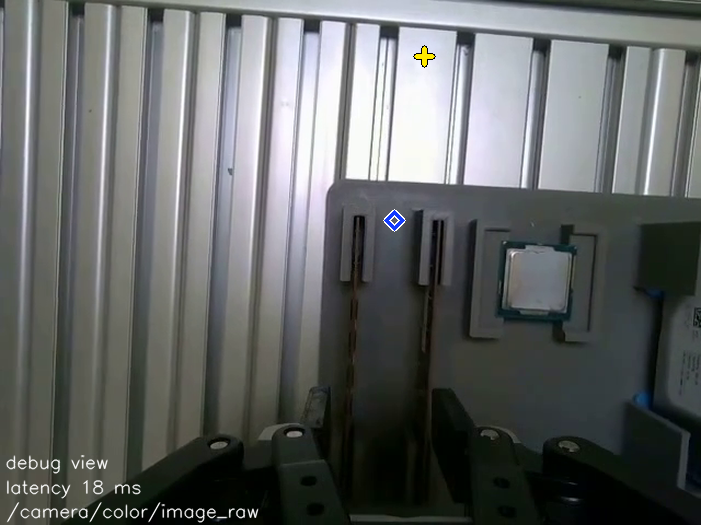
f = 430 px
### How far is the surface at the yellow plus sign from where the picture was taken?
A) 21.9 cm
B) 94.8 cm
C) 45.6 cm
A

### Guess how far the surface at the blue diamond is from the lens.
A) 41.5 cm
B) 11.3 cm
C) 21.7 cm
C

